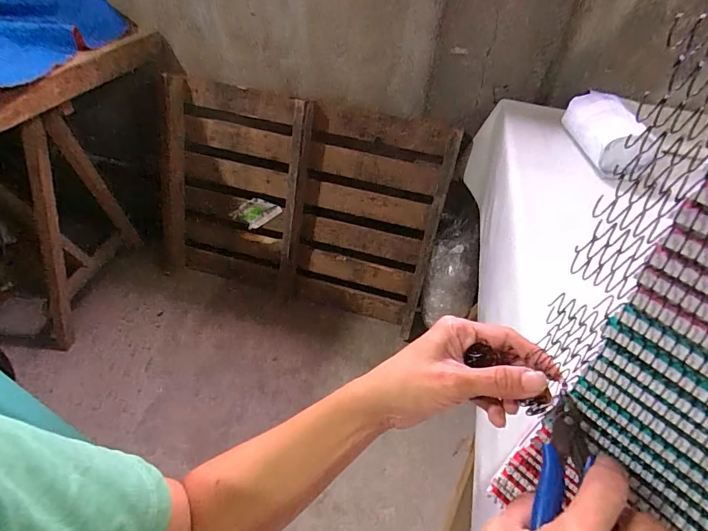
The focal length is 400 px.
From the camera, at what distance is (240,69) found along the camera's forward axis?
1.309 meters

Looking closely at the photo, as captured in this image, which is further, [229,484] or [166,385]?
[166,385]

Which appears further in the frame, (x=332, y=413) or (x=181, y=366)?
(x=181, y=366)

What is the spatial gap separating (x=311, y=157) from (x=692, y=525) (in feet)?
4.047

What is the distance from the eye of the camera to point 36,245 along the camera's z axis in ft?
4.261

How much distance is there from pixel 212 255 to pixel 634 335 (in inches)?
57.52

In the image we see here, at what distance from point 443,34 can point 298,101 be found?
443 millimetres

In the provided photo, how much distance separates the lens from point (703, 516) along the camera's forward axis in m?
0.218

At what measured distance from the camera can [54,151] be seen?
43.70 inches

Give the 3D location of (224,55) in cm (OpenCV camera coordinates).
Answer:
(-41.6, -67.6, 129.2)

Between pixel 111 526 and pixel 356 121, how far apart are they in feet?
3.783

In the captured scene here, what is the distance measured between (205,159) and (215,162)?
1.56 inches

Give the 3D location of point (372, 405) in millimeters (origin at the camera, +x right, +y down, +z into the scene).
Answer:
(13, 97, 278)

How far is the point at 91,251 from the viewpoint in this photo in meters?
1.321

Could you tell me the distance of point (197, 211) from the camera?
1.476 meters

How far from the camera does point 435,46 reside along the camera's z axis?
1096 mm

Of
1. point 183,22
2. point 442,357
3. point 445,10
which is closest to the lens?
point 442,357

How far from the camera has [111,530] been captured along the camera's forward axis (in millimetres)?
238

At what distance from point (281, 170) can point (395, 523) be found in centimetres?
108.6

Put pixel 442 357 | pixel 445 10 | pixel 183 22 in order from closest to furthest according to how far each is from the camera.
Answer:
pixel 442 357 < pixel 445 10 < pixel 183 22

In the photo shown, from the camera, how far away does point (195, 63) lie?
1346mm

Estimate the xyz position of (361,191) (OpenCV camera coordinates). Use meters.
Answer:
(0.024, -0.246, 1.332)

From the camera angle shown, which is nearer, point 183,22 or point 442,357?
point 442,357
